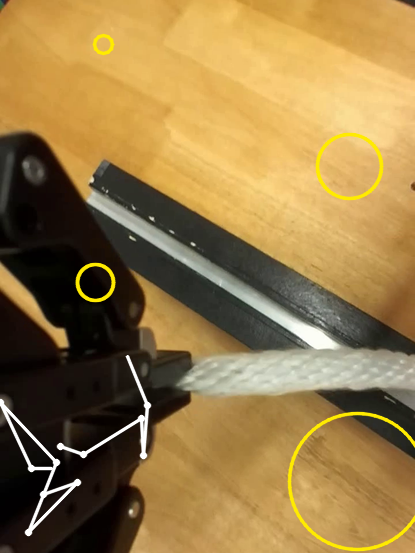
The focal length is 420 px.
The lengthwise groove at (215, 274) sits thirteen inches from the camera.
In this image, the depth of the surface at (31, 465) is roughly three inches.
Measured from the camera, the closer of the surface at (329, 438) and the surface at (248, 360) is the surface at (248, 360).
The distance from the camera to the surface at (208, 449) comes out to fourteen inches.
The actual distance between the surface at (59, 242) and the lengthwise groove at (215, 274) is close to ten inches.
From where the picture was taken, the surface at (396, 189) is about fifteen inches away.
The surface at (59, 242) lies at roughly four inches from the camera.
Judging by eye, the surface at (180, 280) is thirteen inches from the camera.
